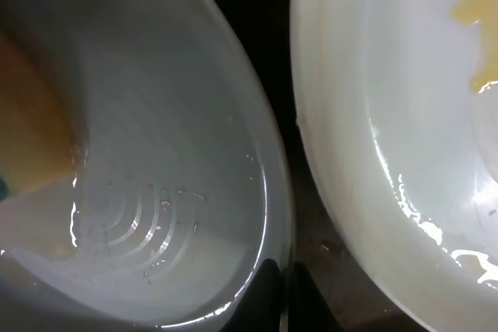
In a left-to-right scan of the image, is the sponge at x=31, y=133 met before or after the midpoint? before
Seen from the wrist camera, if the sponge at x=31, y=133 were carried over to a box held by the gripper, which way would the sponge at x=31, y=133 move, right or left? right
